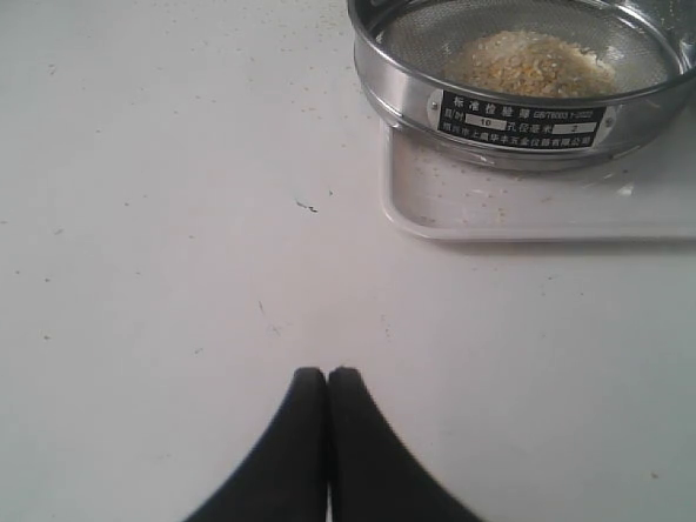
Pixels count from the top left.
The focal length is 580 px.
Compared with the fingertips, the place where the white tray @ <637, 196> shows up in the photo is higher.
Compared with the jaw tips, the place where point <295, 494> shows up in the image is lower.
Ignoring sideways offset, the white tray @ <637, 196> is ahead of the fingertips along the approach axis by 7.5in.
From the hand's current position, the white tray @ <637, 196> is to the right.
